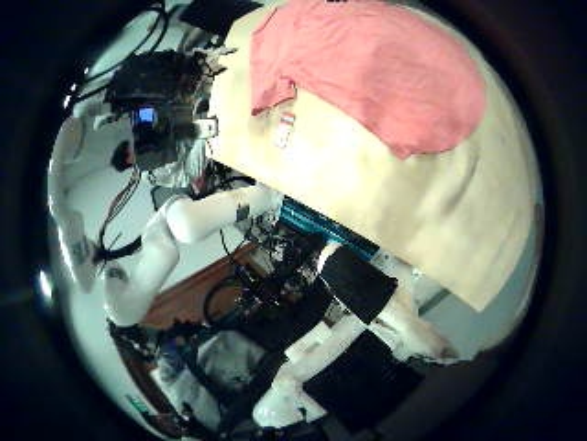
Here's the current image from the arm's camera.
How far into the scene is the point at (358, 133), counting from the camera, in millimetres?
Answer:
227 millimetres
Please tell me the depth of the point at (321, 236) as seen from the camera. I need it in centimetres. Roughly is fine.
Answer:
42 centimetres
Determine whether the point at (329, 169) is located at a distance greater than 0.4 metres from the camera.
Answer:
nope
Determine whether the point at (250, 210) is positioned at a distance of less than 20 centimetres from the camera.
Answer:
nope
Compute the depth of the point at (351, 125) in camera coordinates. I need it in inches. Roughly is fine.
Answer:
9 inches
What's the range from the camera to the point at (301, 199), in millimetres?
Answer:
363 millimetres
